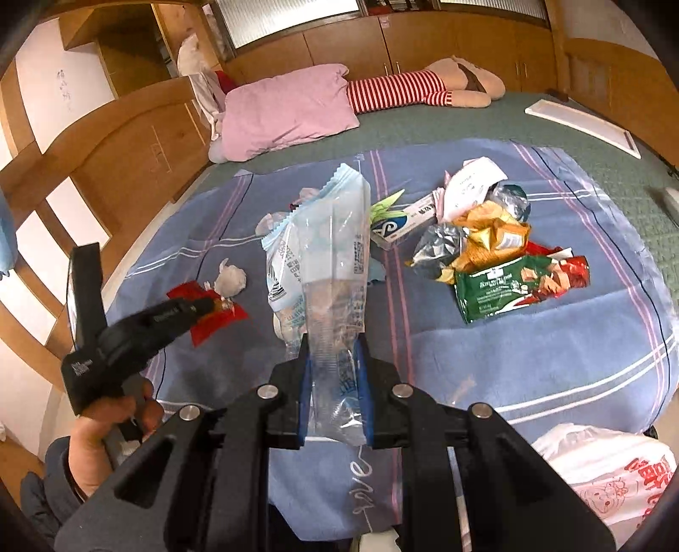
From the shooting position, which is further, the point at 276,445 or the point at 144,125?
the point at 144,125

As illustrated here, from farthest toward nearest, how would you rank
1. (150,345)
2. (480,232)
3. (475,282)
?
(475,282) → (480,232) → (150,345)

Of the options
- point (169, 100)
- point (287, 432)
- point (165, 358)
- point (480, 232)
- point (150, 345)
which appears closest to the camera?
point (287, 432)

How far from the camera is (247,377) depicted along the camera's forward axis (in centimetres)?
26.0

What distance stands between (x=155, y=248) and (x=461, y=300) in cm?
69.1

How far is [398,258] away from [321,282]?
8.90 inches

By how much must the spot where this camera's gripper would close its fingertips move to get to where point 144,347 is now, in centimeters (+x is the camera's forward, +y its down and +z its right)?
(0.8, 1.2, -13.2)

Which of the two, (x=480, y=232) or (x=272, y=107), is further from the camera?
(x=272, y=107)

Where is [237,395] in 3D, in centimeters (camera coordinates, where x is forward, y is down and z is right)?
(24.6, 12.8, -10.6)

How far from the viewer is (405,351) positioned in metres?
0.24

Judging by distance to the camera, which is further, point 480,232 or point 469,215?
point 469,215

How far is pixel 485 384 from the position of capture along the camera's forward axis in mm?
190

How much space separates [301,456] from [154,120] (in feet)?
3.44

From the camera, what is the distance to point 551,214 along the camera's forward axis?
0.969ft

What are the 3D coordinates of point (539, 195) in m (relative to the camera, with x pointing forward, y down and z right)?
(0.329, -0.136, 0.344)

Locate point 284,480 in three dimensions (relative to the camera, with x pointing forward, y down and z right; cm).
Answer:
(17.7, 18.3, -4.6)

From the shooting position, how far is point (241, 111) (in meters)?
0.80

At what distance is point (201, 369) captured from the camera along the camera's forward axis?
28.0 centimetres

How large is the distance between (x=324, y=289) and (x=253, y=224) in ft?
1.36

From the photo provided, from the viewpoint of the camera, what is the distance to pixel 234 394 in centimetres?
24.7

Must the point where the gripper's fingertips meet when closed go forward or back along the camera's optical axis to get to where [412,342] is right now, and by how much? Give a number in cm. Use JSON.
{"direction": "forward", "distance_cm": 11.3}

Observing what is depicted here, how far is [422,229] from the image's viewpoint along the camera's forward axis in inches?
13.41

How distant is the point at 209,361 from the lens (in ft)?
0.94

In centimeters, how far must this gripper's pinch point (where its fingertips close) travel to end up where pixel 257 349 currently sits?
18.6

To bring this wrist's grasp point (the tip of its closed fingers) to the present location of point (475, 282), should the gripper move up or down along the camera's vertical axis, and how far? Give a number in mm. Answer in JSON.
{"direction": "up", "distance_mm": 30}

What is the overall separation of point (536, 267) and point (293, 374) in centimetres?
23.2

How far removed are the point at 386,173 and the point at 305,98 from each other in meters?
0.57
